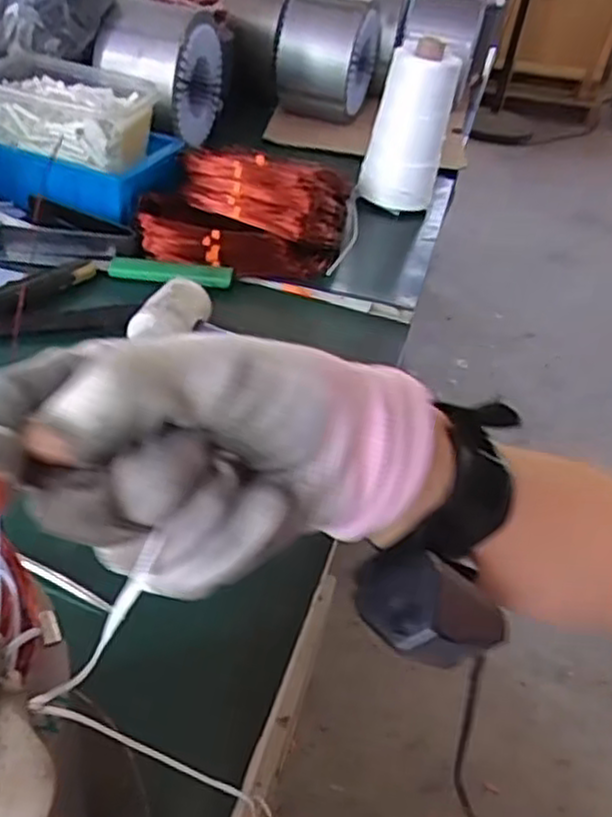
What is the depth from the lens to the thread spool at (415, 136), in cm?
89.5
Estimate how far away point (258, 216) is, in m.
0.722
